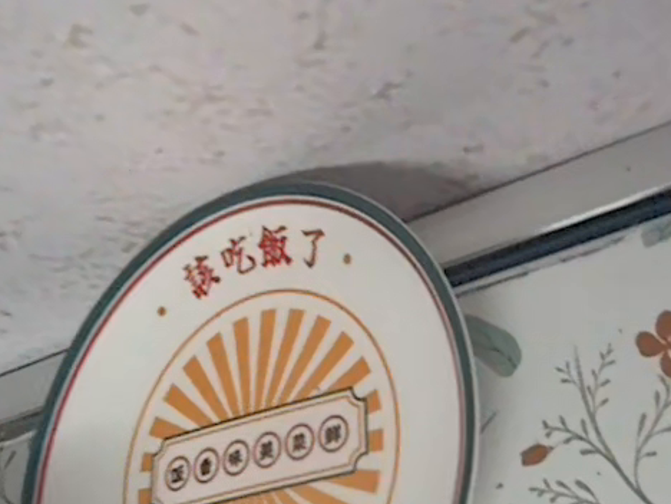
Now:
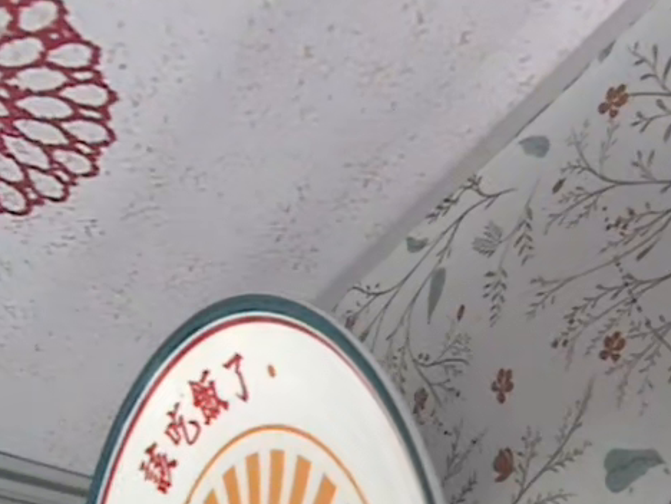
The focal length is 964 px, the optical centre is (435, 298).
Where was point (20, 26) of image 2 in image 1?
out of view
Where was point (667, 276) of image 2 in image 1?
out of view
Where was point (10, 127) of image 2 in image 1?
out of view
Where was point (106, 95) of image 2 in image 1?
out of view
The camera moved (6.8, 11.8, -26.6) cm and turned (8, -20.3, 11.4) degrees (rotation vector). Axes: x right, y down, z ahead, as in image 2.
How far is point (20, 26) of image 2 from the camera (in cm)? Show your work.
In image 1: out of view, so can't triangulate
Estimated depth ≈ 53.4 cm
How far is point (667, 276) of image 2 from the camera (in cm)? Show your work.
In image 1: out of view, so can't triangulate
Estimated depth ≈ 42.4 cm
